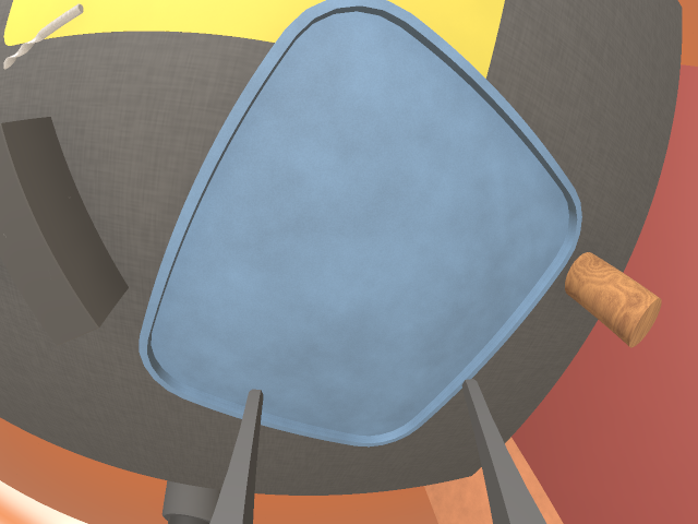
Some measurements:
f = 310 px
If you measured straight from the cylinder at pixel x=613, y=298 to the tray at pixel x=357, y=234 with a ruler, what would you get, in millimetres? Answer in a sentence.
A straight line from the cylinder at pixel x=613, y=298 to the tray at pixel x=357, y=234 would be 199 millimeters long.
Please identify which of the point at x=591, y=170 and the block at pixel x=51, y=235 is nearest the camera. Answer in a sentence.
Checking the point at x=591, y=170 against the block at pixel x=51, y=235, the one with less depth is the block at pixel x=51, y=235.
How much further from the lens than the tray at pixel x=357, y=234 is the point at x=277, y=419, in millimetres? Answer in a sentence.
The depth of the point at x=277, y=419 exceeds that of the tray at pixel x=357, y=234 by 52 millimeters.
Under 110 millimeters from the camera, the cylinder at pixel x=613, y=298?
No.
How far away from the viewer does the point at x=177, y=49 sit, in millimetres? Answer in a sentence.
The camera sees the point at x=177, y=49 at a depth of 109 millimeters.
